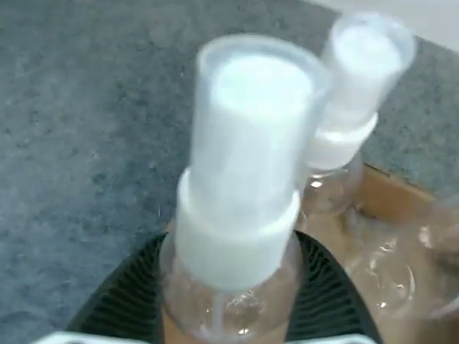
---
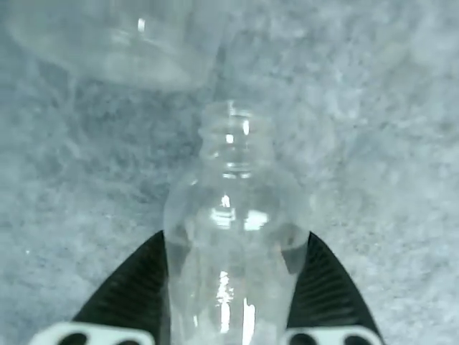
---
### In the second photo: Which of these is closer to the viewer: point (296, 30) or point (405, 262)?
Point (296, 30).

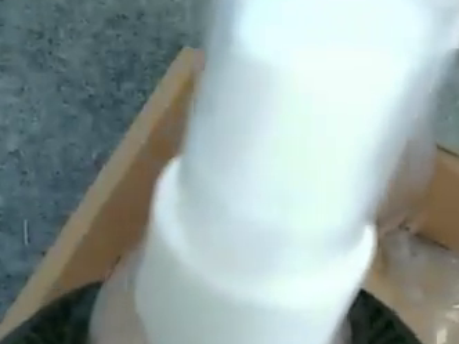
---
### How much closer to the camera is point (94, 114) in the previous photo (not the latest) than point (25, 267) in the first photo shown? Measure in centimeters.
8 cm.

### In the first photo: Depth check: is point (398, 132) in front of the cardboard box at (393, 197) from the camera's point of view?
Nope.

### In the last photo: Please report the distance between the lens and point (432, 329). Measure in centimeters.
18 cm.

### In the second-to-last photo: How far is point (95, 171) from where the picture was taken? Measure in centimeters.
11 cm.

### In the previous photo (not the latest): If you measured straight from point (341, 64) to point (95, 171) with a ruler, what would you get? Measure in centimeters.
9 cm.

